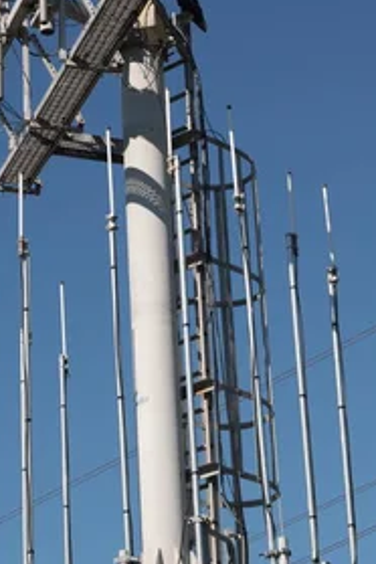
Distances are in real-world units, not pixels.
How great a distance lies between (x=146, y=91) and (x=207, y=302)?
3.10m

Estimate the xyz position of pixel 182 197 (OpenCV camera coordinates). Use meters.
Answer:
(-0.07, -1.21, 25.53)

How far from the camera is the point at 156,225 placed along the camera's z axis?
2483 centimetres

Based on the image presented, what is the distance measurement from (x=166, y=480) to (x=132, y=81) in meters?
5.75

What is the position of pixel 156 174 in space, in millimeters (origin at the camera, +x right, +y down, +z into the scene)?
(-436, -1490, 24989)

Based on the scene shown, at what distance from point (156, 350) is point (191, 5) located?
17.5 ft

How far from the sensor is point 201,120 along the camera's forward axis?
1017 inches

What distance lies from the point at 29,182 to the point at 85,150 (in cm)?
130

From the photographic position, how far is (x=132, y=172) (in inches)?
986

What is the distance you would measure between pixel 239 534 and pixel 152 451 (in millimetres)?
1576

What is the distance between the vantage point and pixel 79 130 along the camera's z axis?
26471 millimetres

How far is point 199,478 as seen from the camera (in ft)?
76.2

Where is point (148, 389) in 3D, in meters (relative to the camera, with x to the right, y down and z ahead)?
(-0.53, 1.43, 23.99)

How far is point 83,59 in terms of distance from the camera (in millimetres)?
25181

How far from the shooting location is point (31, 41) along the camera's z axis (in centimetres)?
2703

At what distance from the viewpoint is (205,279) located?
988 inches

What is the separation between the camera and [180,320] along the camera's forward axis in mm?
24289

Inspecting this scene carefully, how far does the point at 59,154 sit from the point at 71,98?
113 cm
